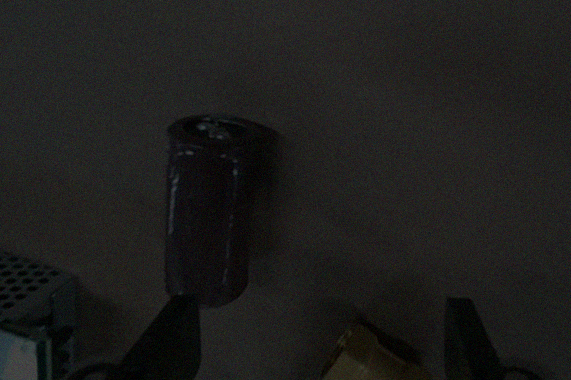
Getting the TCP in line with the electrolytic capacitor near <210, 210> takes 3.7 cm to the left and 3.4 cm up.
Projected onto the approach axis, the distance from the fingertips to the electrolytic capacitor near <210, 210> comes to 1.9 cm.
